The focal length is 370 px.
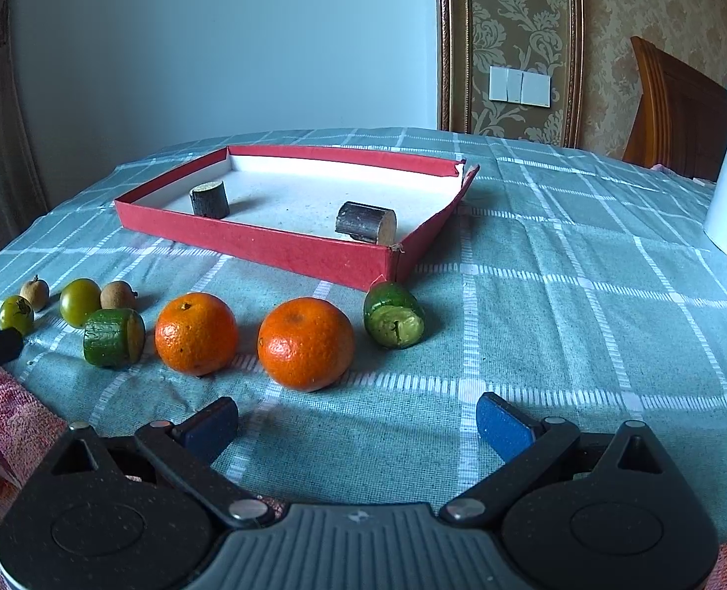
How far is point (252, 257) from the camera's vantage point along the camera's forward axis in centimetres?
25.9

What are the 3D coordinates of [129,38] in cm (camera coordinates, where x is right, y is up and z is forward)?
(-62.2, 70.2, 66.2)

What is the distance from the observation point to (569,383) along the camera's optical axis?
16.1cm

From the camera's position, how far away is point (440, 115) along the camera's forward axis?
0.80 m

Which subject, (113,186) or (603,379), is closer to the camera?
(603,379)

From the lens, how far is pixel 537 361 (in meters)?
0.17

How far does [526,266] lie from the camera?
0.25 meters

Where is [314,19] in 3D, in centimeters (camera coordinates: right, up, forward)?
(-11.5, 67.6, 71.2)

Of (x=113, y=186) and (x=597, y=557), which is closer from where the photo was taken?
(x=597, y=557)

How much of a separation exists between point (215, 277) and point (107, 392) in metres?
0.12

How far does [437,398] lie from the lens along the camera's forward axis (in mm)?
160

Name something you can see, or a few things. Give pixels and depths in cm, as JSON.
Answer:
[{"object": "checked tablecloth", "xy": [560, 279], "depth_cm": 23.4}, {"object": "red tray", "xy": [283, 249], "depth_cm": 23.6}]

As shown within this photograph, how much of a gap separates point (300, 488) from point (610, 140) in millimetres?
1232

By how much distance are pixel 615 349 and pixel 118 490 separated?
0.755 ft

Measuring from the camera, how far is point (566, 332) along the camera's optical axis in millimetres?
191

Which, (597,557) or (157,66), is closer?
(597,557)

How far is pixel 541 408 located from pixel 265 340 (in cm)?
12.9

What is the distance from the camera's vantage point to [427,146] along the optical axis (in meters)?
0.53
